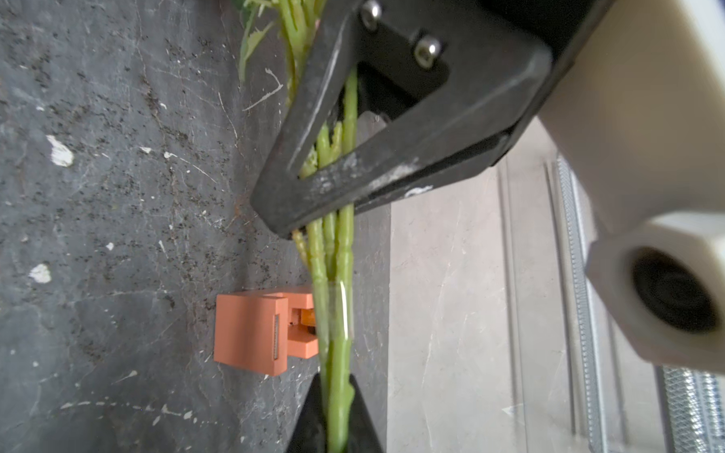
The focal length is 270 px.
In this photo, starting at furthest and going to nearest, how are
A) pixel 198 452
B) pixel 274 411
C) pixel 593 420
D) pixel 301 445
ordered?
pixel 593 420 > pixel 274 411 > pixel 198 452 > pixel 301 445

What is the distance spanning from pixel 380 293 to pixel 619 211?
0.434 m

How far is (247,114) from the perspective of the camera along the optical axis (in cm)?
22.0

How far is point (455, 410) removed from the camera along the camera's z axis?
19.93 inches

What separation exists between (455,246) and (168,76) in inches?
20.64

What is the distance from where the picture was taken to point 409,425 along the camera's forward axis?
523 millimetres

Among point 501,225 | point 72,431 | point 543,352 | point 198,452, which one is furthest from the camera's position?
point 501,225

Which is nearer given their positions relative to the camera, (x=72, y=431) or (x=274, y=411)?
(x=72, y=431)

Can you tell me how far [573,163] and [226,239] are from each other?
0.199 meters

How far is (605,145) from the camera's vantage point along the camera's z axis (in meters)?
0.083

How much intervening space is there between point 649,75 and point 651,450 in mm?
580

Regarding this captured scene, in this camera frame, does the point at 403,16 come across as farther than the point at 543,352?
No

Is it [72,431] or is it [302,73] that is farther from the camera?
[72,431]

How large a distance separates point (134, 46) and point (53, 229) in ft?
0.335

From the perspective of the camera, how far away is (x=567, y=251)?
1.647 feet

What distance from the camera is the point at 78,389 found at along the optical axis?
113mm

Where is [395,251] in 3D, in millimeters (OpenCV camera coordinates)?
(69, 53, 604)

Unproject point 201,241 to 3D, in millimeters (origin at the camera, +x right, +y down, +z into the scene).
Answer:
(-110, 10, 175)

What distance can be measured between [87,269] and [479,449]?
0.600 meters

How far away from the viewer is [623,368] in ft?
1.459

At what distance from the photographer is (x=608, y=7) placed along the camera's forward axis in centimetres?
6.8

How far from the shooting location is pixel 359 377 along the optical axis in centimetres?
39.7

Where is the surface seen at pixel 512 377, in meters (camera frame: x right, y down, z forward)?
(0.257, 0.245, 0.490)
